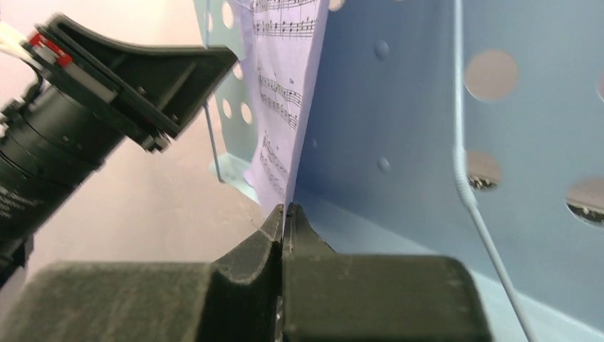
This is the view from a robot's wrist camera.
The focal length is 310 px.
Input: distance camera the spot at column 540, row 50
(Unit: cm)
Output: approx. 10.8 centimeters
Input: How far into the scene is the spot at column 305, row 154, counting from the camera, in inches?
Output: approx. 9.8 inches
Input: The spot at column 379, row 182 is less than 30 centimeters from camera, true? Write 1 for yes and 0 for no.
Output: 1
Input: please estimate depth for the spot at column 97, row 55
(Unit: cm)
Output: approx. 19.7 centimeters
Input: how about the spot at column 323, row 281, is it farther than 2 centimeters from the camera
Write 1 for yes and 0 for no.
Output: 1
